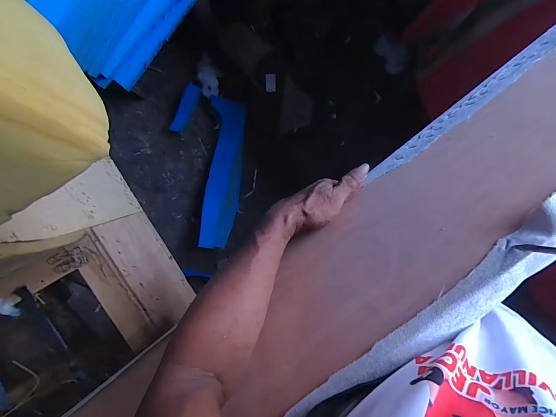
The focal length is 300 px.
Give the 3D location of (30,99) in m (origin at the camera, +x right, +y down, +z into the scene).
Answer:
(-0.140, -0.061, 0.168)

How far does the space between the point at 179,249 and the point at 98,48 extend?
70.3cm

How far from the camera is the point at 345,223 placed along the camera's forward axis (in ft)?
1.239

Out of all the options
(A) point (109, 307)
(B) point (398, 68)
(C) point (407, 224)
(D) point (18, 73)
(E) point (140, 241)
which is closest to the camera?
(D) point (18, 73)

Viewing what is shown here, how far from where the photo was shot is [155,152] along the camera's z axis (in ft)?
3.661

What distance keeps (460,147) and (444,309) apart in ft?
0.657

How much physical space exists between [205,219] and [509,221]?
943 millimetres

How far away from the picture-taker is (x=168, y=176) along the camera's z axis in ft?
3.714

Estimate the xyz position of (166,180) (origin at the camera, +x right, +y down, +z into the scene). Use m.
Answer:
(-0.425, -0.107, 1.132)

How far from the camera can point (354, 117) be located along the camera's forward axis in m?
1.152

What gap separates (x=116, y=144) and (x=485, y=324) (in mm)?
1196

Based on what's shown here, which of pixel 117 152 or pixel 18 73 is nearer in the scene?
pixel 18 73

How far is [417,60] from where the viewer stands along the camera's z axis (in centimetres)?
99.3

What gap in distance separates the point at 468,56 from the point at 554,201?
86.6 centimetres

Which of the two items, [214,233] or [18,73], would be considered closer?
[18,73]

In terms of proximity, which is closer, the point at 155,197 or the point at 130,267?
the point at 130,267

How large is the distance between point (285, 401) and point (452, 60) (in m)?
1.070

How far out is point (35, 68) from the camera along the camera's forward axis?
17.2 centimetres

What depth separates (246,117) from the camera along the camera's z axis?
3.659 ft

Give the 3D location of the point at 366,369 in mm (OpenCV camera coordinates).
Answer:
(81, 147, 271)

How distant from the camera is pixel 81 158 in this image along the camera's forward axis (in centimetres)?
23.0

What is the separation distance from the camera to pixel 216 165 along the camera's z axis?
1102 millimetres

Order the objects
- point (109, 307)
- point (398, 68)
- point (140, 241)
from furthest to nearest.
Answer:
point (398, 68) > point (140, 241) > point (109, 307)
